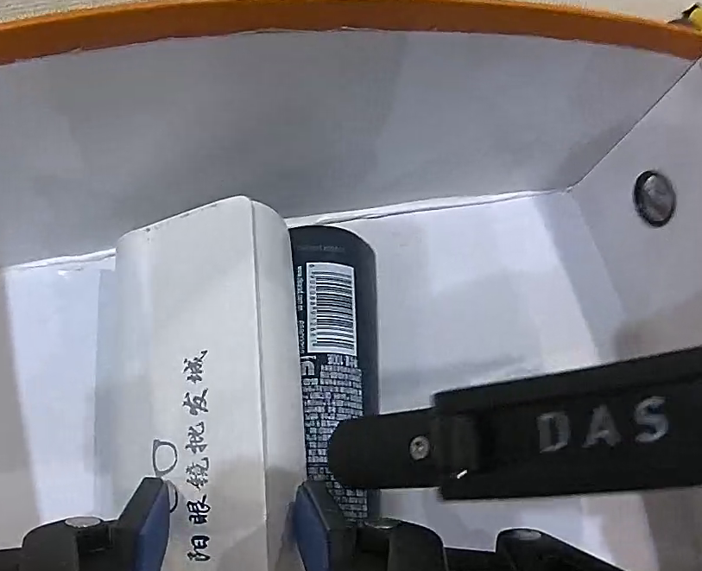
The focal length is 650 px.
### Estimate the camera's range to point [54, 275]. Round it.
20 cm

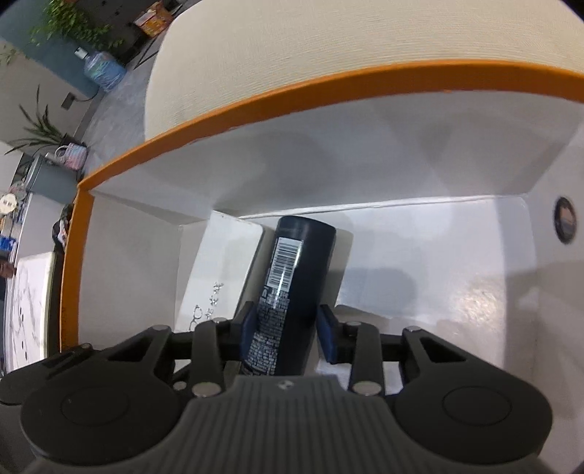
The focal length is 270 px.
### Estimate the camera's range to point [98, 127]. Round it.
187 cm

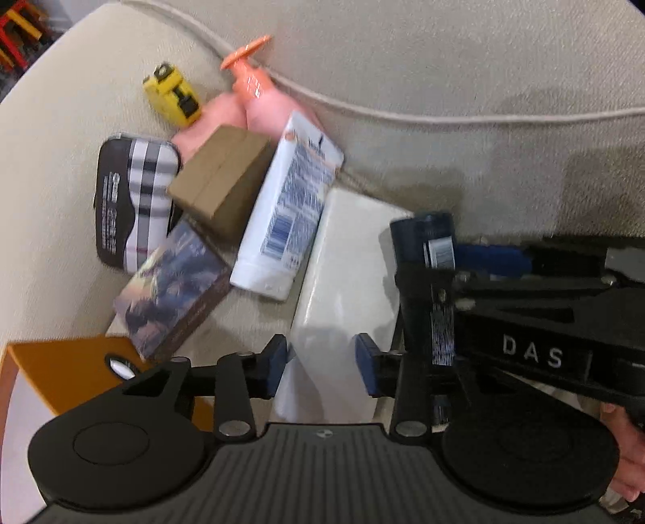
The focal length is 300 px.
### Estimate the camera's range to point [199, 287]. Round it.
17 cm

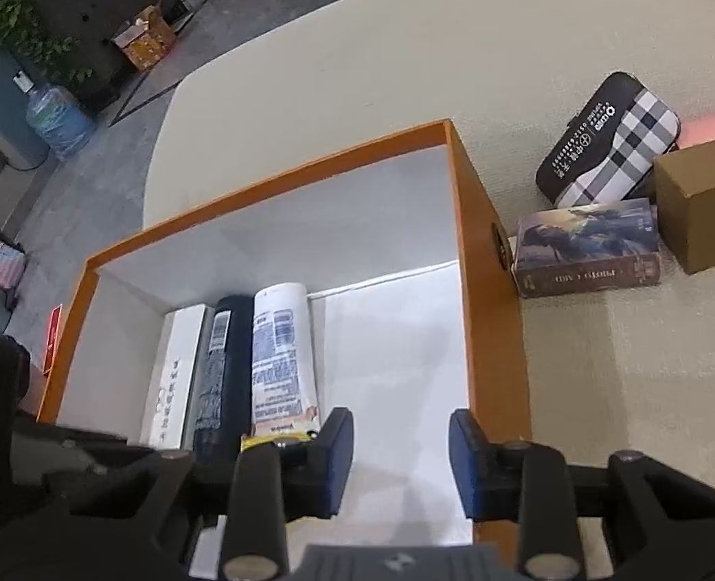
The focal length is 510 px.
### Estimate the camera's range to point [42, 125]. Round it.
271 cm

